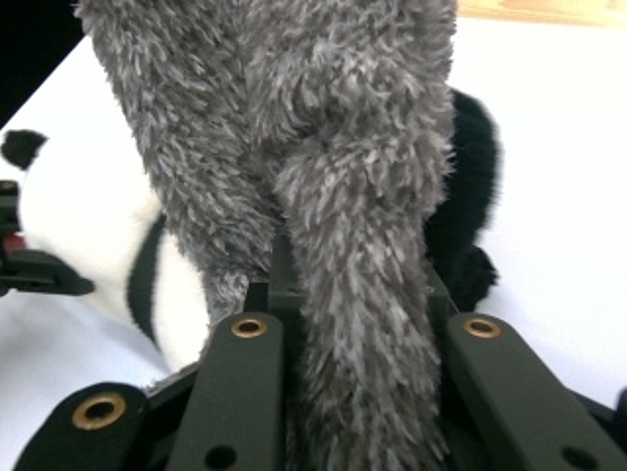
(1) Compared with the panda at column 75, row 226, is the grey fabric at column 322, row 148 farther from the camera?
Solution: No
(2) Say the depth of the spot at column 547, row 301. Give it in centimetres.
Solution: Depth: 22.3 centimetres.
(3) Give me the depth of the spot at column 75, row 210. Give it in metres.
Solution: Depth: 0.193 metres.
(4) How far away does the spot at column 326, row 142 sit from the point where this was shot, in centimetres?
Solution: Close to 7.9 centimetres.
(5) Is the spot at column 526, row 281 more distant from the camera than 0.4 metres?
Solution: No
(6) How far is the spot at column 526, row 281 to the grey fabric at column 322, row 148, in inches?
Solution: It's about 7.6 inches.
